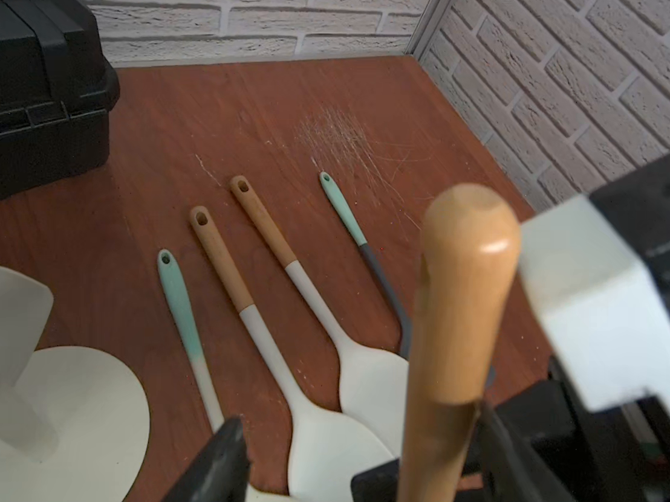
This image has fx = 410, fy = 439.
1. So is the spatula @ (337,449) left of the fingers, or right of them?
Left, I think.
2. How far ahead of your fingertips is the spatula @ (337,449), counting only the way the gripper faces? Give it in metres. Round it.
The spatula @ (337,449) is 0.17 metres ahead.
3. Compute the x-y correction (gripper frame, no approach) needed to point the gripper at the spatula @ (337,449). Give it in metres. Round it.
It's 0.03 metres left and 0.26 metres down in the gripper's frame.
